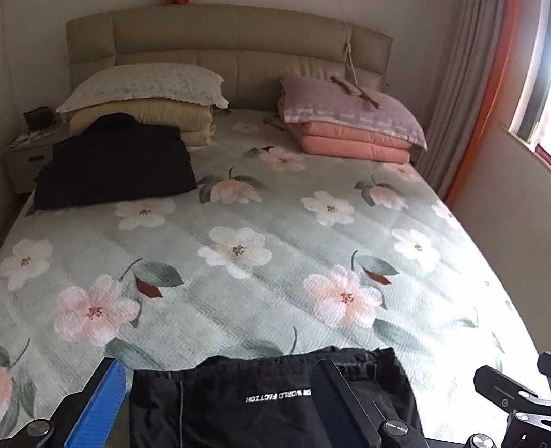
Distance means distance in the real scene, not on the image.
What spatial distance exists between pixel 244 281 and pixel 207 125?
32.17 inches

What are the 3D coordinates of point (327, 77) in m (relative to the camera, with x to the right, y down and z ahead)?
(0.342, -0.891, 1.780)

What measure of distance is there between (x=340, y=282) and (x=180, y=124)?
2.987ft

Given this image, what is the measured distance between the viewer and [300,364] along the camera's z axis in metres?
0.532

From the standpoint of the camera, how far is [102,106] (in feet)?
3.671

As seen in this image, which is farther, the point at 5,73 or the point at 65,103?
the point at 5,73

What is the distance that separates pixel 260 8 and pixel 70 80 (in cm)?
120.8

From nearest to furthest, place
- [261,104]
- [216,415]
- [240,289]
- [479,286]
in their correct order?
[216,415] < [240,289] < [479,286] < [261,104]

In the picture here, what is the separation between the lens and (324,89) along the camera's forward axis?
150.2 centimetres

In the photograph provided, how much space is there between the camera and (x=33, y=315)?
1.931 ft

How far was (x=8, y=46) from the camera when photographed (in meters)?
1.216

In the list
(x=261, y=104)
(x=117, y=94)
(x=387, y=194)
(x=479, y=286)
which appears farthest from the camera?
(x=261, y=104)

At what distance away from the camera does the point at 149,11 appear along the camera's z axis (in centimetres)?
133.8

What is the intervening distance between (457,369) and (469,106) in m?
1.632

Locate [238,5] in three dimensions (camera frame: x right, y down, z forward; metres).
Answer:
(-0.141, -1.242, 1.476)

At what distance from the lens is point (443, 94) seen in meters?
1.771

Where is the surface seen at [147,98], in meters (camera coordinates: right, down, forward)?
(-0.502, -0.541, 1.178)

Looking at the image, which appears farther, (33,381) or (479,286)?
(479,286)

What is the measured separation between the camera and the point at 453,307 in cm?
87.4

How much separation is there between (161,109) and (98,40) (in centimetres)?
70.3

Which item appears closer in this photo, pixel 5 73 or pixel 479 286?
pixel 479 286

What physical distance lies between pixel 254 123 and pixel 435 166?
1.221m

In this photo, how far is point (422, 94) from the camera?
6.782ft
